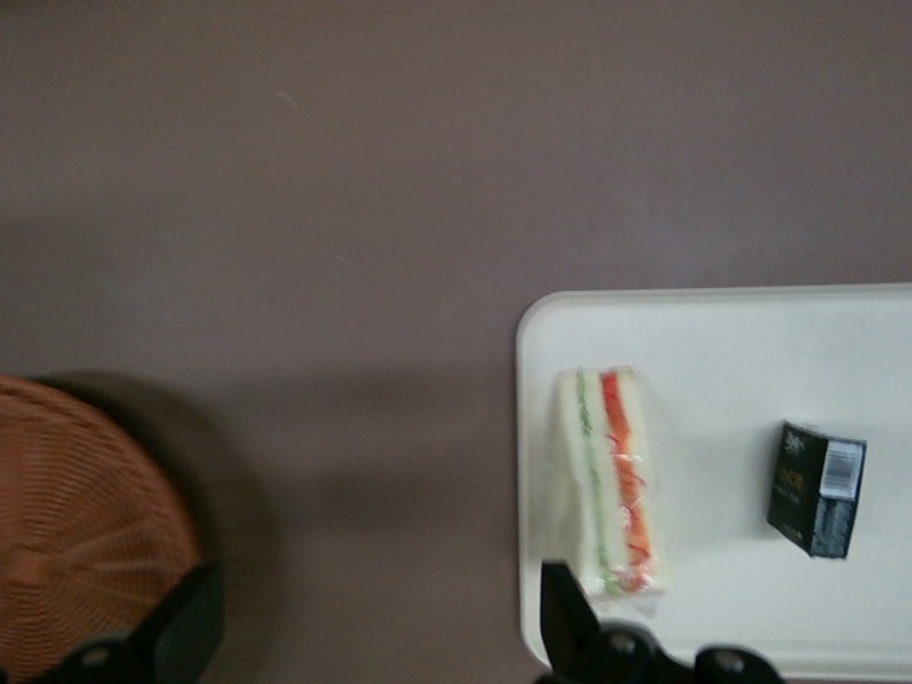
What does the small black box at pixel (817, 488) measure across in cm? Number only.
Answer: 5
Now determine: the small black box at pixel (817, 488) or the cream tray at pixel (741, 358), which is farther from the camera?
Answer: cream tray
